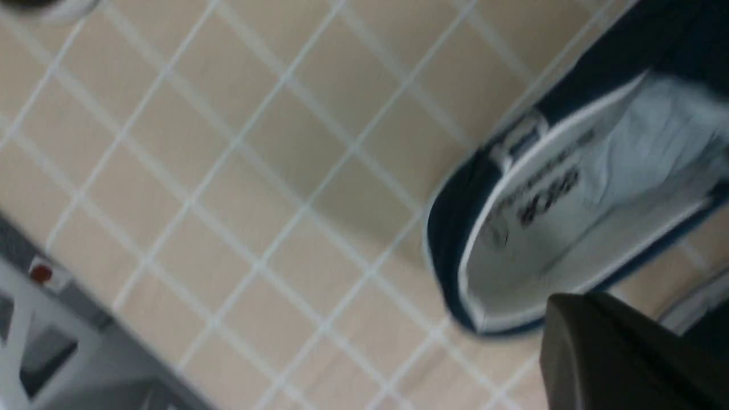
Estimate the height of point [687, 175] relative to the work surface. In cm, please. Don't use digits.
five centimetres
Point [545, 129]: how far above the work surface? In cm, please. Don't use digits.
seven centimetres
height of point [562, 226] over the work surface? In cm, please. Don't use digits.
three centimetres
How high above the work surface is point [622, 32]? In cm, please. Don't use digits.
five centimetres
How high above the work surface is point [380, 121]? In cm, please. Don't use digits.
zero centimetres
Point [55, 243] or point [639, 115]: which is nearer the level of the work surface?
point [55, 243]
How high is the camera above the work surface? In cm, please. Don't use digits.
twenty-seven centimetres
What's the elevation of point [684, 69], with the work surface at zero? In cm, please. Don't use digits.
six centimetres
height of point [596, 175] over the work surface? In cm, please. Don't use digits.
three centimetres
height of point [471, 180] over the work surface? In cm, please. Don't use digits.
seven centimetres
